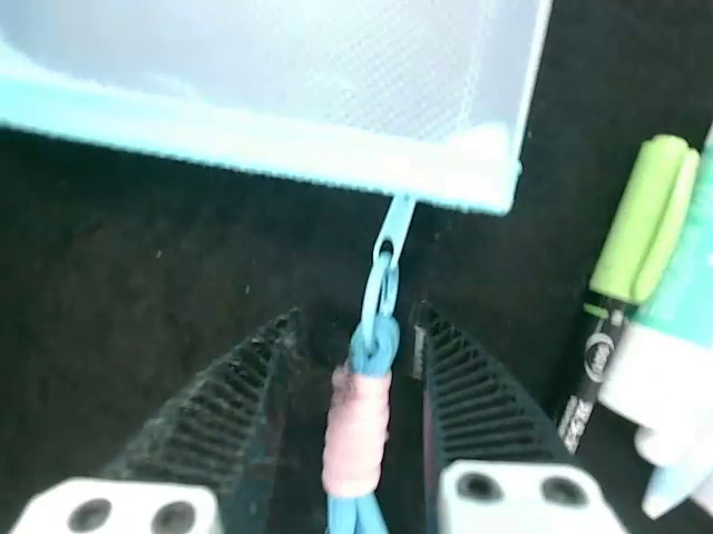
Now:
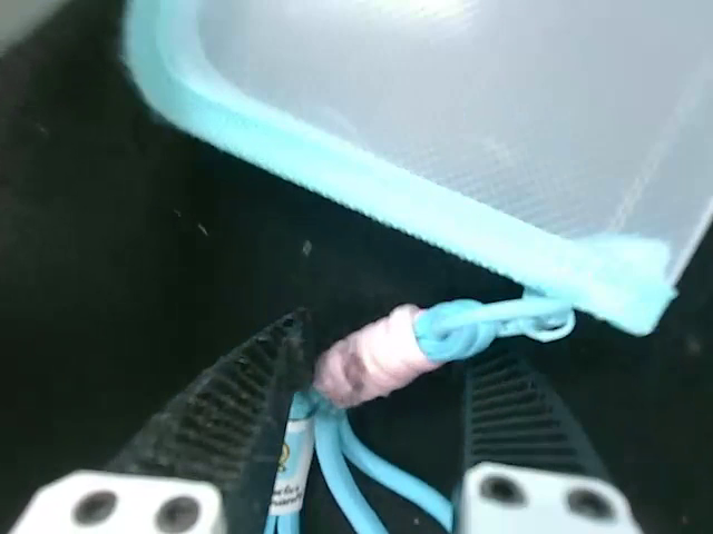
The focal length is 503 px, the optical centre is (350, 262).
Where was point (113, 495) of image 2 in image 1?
on the gripper
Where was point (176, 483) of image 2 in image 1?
on the gripper
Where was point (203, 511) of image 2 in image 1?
on the gripper
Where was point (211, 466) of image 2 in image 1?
on the gripper
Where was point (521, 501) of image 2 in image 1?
on the gripper
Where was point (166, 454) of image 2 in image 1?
on the gripper
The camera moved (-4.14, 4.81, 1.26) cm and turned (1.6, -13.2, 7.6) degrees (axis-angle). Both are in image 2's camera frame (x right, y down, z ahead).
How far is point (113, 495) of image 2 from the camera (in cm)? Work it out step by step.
In image 1: it moves with the camera, so can't triangulate
Depth by eye ≈ 7.4 cm
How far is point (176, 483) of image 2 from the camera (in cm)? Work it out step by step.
In image 1: it moves with the camera, so can't triangulate
Depth by eye ≈ 7.7 cm
